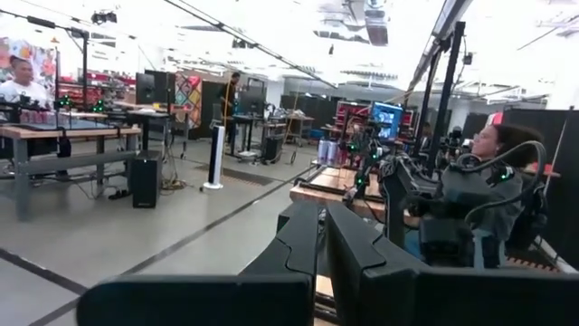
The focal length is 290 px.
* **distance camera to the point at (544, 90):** 188 in
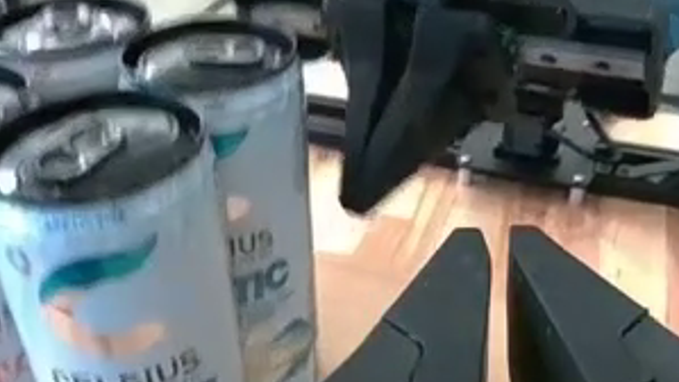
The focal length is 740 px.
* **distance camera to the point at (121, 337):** 7 in
